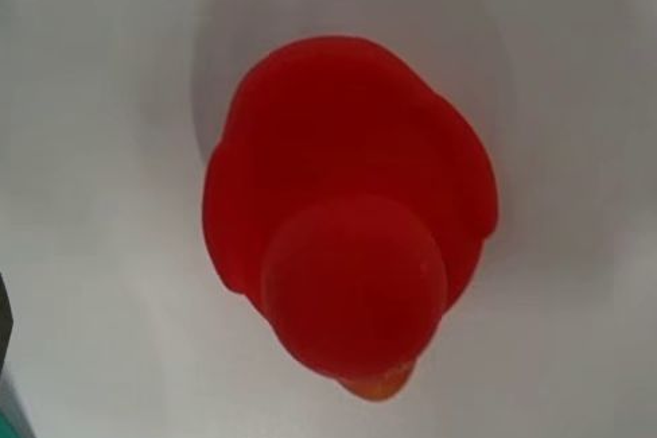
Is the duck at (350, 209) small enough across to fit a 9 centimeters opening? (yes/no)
Yes.
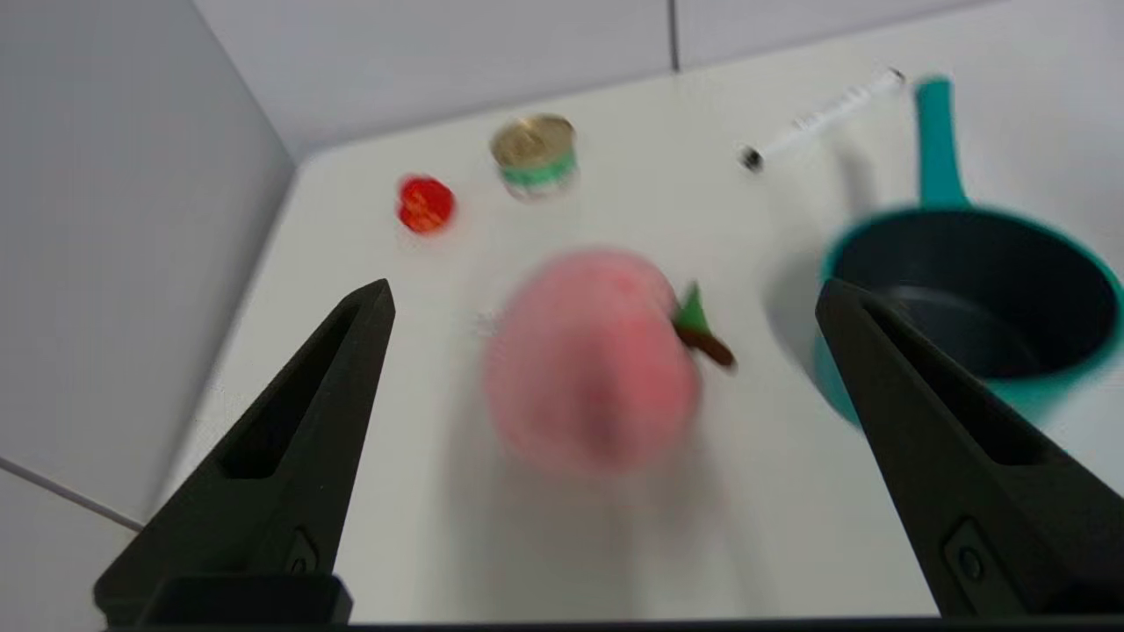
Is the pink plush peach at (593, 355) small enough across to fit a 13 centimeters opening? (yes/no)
Yes.
